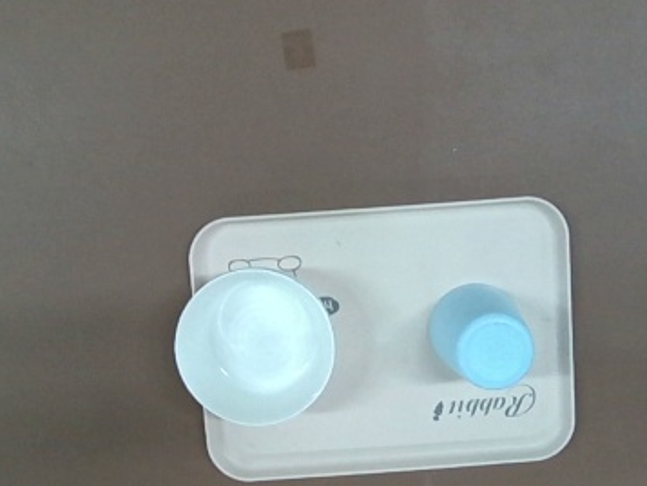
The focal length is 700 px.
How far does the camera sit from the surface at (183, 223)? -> 22.5 in.
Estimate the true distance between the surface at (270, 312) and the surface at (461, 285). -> 6.1 in.
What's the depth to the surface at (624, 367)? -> 22.7 in.
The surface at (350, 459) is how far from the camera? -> 23.0 in.
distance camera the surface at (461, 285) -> 22.4 in.
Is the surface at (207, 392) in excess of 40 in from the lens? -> No.
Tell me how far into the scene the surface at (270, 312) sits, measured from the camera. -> 21.9 in.
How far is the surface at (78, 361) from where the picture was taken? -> 22.9 in.
